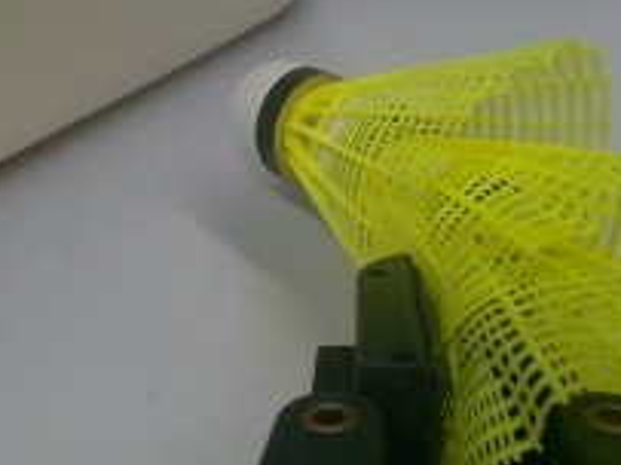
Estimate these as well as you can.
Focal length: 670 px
Query: Distance of the spot at pixel (420, 442) from the lens? Answer in a sentence.
Result: From the viewpoint of this photo, the spot at pixel (420, 442) is 2.9 inches away.
Query: depth check: the spot at pixel (142, 426) vs the spot at pixel (209, 81), which is farther
Answer in a sentence.
Result: Of the spot at pixel (142, 426) and the spot at pixel (209, 81), the one with the larger depth is the spot at pixel (209, 81).
Query: The spot at pixel (417, 445) — depth? Answer in a sentence.
Result: The camera sees the spot at pixel (417, 445) at a depth of 2.9 inches.
Query: Looking at this photo, would you say the spot at pixel (295, 463) is nearer to the camera than the spot at pixel (157, 182)? (Y/N)
Result: Y
Query: Depth reading at the spot at pixel (383, 26)? Answer in a sentence.
Result: The spot at pixel (383, 26) has a depth from the camera of 9.1 inches.
Query: I need the actual distance from the spot at pixel (417, 445) to the spot at pixel (142, 426), not the on-screen one. Answer in a sentence.
Result: Measured point to point, the spot at pixel (417, 445) and the spot at pixel (142, 426) are 3.2 inches apart.
Query: Q: distance between the spot at pixel (420, 442) and the spot at pixel (209, 81)? Answer in a sentence.
Result: Going straight from the spot at pixel (420, 442) to the spot at pixel (209, 81) covers 6.5 inches.
Query: Report the point-to-point distance between the spot at pixel (383, 26) and the spot at pixel (157, 182). Answer in a sentence.
Result: The actual distance between the spot at pixel (383, 26) and the spot at pixel (157, 182) is close to 3.9 inches.
